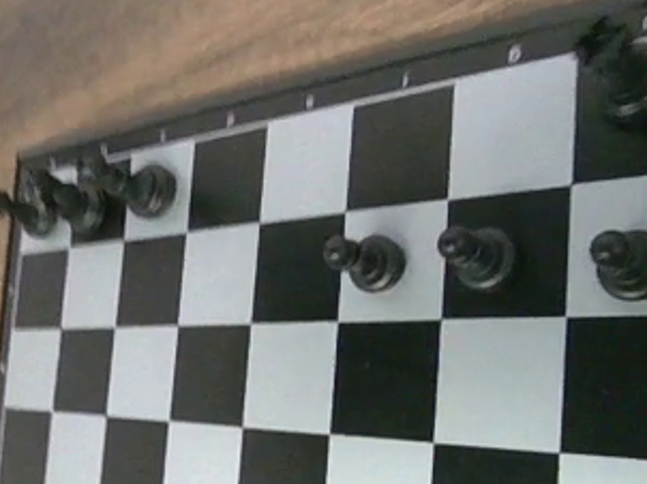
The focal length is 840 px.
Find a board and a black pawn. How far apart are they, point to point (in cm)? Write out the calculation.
Board: at (275, 474), depth ≈ 24.4 cm
Black pawn: at (633, 260), depth ≈ 17.3 cm
Difference across the image ≈ 8.9 cm
Depth difference = 24.4 − 17.3 = 7.1 cm
Distance = √(difference across the image² + depth difference²) = √(8.9² + 7.1²) = 11.4 cm
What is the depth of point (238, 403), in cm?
25.6
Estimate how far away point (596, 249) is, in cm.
17.0
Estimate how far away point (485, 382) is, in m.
0.205
